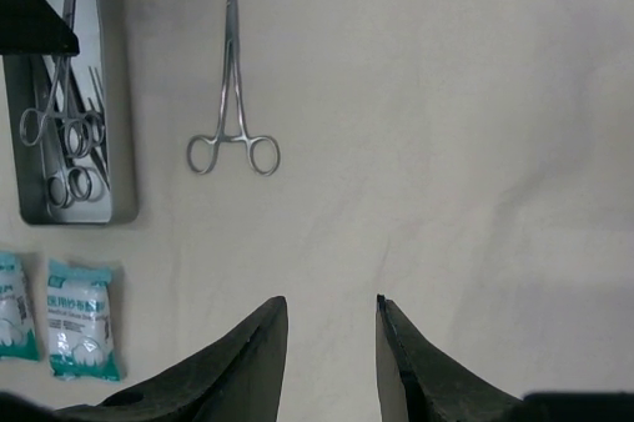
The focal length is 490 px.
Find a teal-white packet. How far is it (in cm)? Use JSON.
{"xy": [80, 323], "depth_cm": 39.1}
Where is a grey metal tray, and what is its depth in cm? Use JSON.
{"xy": [100, 28], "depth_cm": 35.8}
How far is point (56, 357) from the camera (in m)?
0.402
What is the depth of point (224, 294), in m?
0.385
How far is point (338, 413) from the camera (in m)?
0.379
